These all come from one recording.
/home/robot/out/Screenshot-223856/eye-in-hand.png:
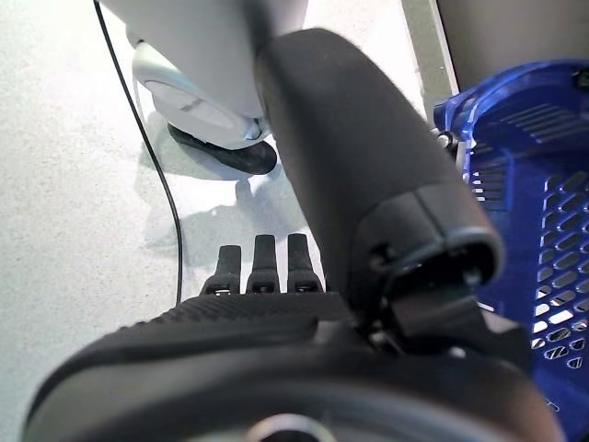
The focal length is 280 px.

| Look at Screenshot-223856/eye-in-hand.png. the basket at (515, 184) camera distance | 44.8 cm |
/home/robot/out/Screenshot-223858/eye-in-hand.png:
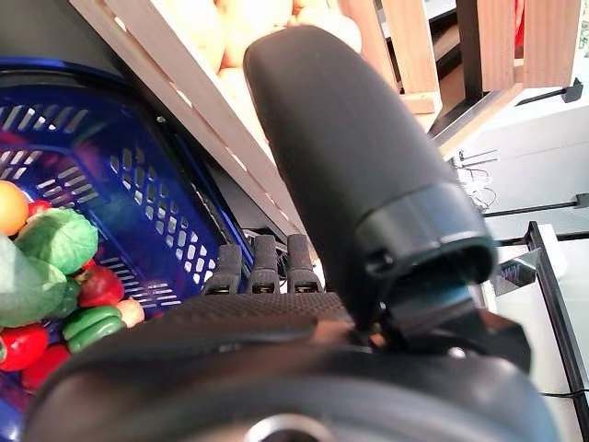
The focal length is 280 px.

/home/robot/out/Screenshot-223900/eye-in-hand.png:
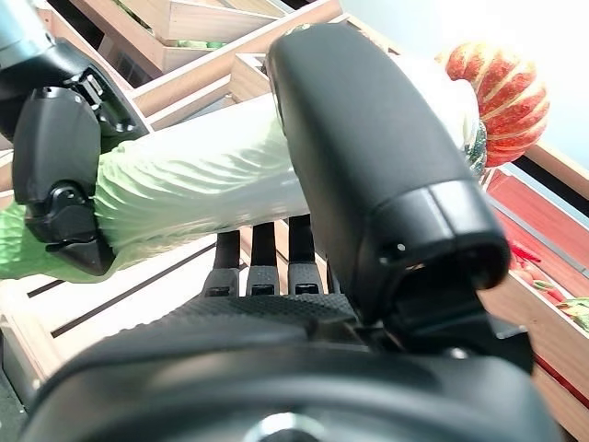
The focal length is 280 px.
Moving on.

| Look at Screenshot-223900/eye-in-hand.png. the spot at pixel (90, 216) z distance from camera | 17.0 cm |
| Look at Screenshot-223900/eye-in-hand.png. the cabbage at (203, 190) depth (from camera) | 15.5 cm |
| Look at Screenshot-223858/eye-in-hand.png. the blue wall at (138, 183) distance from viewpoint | 40.3 cm |
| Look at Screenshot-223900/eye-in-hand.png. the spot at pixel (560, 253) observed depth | 58.9 cm |
